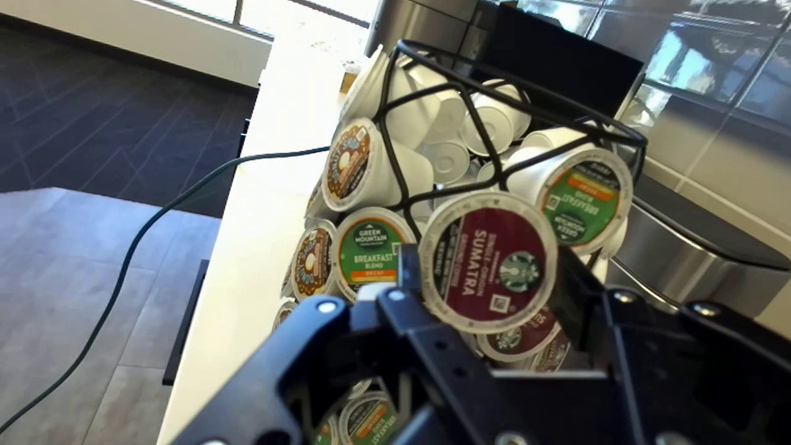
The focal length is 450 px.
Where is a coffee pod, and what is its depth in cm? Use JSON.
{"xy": [487, 263], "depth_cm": 15.4}
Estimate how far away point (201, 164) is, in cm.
253.0
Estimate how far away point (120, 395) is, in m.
1.222
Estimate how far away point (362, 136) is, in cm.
23.3
